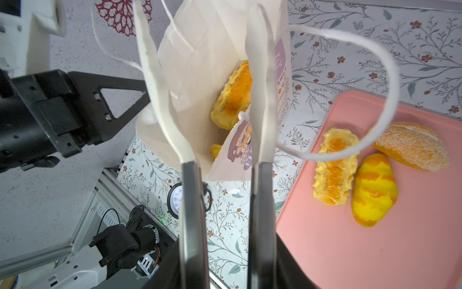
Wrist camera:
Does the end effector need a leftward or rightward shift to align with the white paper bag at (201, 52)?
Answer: left
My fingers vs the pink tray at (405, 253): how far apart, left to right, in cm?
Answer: right 31.1
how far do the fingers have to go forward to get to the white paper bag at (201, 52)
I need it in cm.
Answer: 22.7
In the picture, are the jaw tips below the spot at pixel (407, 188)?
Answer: yes
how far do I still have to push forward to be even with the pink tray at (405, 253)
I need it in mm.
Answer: 105
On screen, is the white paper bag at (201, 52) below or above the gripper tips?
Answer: above
